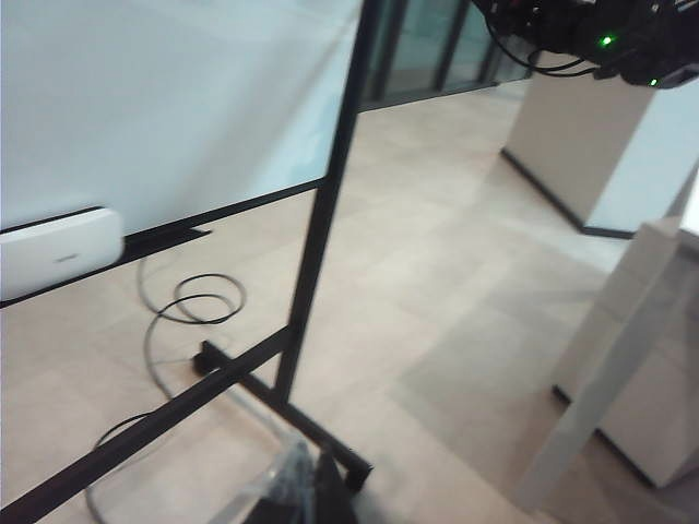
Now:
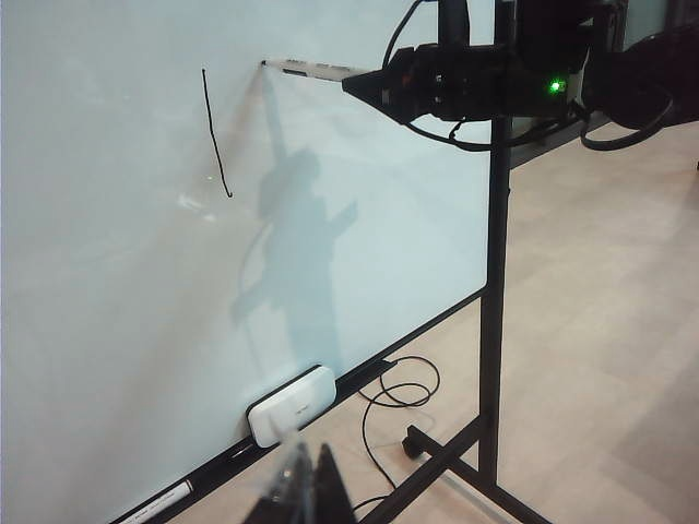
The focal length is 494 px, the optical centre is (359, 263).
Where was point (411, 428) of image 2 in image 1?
[204, 343]
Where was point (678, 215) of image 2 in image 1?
[479, 189]
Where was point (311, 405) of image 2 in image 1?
[82, 256]
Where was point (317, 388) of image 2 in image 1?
[95, 233]
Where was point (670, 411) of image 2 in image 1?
[450, 347]
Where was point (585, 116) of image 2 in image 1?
moved
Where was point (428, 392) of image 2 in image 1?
[230, 310]
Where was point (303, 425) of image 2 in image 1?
[64, 280]
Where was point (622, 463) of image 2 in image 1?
[405, 389]
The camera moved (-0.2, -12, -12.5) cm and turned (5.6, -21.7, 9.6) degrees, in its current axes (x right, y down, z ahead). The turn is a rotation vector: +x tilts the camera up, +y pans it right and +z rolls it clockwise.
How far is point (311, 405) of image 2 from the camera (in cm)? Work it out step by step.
In image 1: (82, 256)
Lens distortion: small
Without the rotation = (82, 256) rotated by (-5.6, 21.7, -9.6) degrees = (298, 329)
Parallax in y = 329 - 405 = -76 px
Pixels from centre = 329 - 263 = 66 px
Depth = (focal length × move down - pixels from centre × move ahead) / parallax = (494 × (-12) - 66 × (-12.5)) / (-76) = (-5928 - (-825)) / (-76) = -5103 / (-76) = 67.1 cm
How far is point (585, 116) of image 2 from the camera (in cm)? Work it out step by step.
In image 1: it moved, so can't triangulate
Estimated depth ≈ 37.6 cm
